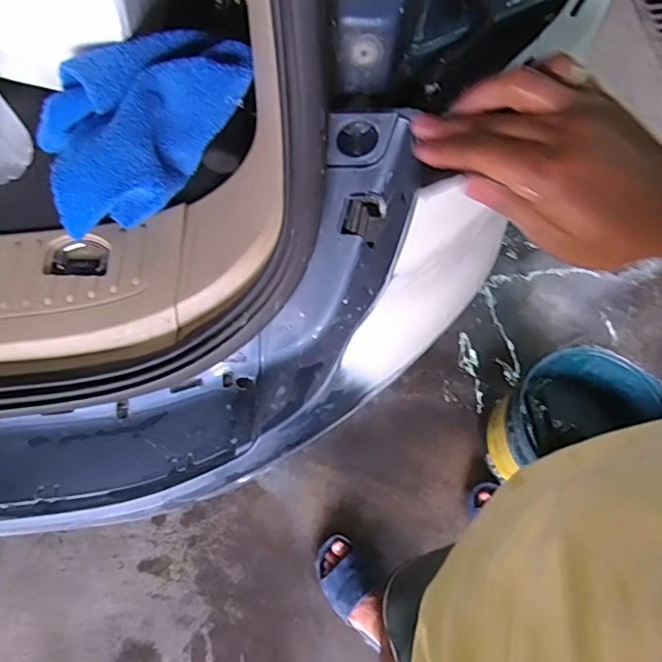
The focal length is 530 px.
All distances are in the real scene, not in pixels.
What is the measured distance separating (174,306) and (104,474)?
0.582 feet

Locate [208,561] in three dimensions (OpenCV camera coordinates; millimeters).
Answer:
(-280, 529, 1209)

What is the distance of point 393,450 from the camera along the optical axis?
1.306m

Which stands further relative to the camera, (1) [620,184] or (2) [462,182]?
(2) [462,182]

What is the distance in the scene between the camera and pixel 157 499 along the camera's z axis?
0.522 metres

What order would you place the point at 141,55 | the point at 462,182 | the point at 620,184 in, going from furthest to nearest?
the point at 141,55 → the point at 462,182 → the point at 620,184

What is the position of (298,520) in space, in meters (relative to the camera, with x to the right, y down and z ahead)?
(-0.077, 0.451, 1.258)

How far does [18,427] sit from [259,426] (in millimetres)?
235

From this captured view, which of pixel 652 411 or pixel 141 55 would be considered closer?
pixel 141 55

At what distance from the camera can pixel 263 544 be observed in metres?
1.235

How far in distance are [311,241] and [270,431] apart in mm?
210

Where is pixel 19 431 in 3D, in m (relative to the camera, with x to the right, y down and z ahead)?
(-0.305, 0.099, 0.517)

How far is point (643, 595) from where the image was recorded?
0.253 metres

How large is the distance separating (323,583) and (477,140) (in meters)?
1.079

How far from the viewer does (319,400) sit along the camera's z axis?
535 millimetres

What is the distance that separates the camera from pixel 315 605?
1.197m

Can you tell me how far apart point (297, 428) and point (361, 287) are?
0.563 ft

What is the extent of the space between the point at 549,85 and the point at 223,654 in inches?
49.47

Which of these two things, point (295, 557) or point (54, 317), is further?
point (295, 557)

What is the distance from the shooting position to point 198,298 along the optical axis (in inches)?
20.13

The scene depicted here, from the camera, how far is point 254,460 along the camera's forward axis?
1.785 feet

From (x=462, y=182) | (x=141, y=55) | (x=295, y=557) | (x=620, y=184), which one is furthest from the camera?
(x=295, y=557)

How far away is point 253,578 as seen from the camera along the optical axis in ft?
3.957
